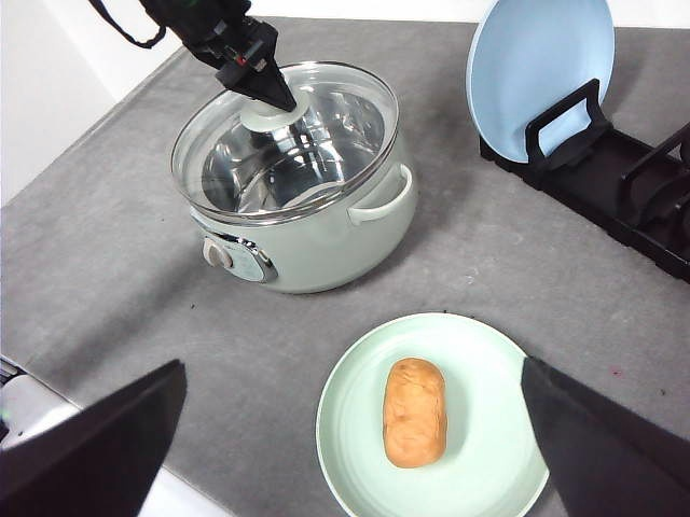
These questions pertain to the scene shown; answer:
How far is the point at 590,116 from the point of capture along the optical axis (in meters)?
0.568

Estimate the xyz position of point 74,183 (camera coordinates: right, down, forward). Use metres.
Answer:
(-0.460, -0.121, 0.807)

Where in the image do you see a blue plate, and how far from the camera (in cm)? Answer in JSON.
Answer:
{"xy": [539, 65], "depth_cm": 54.6}

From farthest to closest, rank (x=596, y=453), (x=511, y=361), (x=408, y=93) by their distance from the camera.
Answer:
(x=408, y=93), (x=511, y=361), (x=596, y=453)

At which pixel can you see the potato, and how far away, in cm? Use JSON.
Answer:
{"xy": [415, 409], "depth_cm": 39.4}

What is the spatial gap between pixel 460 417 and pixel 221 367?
0.255 metres

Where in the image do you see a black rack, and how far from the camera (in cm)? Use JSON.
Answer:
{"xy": [604, 173], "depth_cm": 54.2}

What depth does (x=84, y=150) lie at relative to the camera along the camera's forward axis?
2.833ft

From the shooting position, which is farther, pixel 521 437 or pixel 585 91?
pixel 585 91

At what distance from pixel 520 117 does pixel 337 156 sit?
0.714 ft

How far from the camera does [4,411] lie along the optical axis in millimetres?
557

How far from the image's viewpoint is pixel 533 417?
11.7cm

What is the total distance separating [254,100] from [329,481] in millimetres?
363

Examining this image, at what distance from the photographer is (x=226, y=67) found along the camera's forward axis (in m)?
0.443

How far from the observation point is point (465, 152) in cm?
63.0

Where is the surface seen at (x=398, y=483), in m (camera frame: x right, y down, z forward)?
(0.036, 0.187, 0.405)

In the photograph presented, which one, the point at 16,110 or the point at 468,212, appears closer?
the point at 468,212

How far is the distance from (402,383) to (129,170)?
0.607 m

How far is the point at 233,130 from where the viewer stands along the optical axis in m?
0.570

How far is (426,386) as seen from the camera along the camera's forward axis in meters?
0.405
